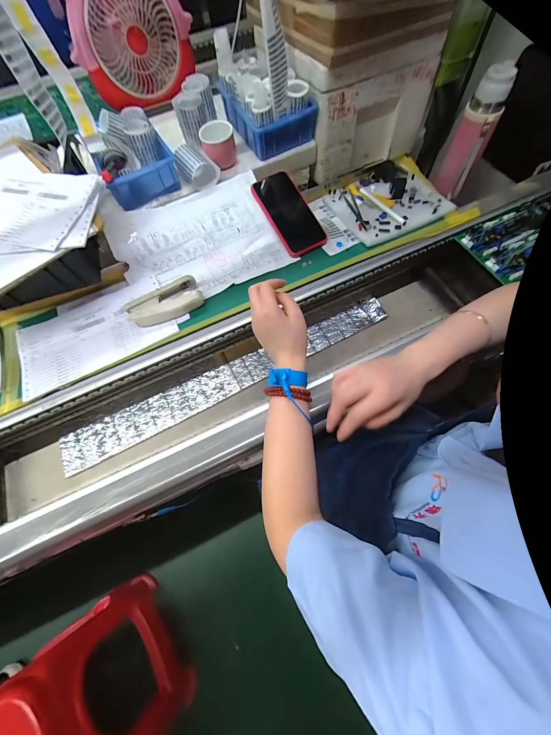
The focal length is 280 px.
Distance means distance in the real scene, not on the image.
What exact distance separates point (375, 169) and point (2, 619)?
158.4cm

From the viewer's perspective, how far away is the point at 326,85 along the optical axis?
1.639 ft

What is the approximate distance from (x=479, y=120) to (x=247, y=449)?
71.2 cm

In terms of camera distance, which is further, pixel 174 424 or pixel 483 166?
pixel 483 166

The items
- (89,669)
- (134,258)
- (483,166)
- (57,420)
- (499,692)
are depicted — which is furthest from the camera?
(89,669)

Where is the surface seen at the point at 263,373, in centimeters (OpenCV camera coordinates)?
(-2.3, 1.2, 53.3)

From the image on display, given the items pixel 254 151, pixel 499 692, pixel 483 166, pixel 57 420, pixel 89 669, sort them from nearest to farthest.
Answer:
pixel 499 692 → pixel 57 420 → pixel 254 151 → pixel 483 166 → pixel 89 669

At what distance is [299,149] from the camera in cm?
57.6

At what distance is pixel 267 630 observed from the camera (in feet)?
2.96

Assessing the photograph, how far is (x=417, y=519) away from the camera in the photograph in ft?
0.77

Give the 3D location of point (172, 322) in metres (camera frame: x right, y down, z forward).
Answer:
(-0.166, -0.073, 0.457)

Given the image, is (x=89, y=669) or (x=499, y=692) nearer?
(x=499, y=692)

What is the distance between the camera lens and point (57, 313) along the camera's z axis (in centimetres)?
48.0

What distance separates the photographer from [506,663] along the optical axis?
12.7 centimetres

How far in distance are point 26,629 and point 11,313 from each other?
1051 millimetres

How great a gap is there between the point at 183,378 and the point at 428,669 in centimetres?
48.6

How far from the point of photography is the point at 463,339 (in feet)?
1.15

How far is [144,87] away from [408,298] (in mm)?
811

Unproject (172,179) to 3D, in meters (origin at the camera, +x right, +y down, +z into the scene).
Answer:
(-0.193, -0.349, 0.524)

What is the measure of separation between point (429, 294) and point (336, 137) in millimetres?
369

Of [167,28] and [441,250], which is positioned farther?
[167,28]

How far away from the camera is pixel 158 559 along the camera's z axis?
37.47 inches

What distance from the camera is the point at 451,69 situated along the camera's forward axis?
554 millimetres
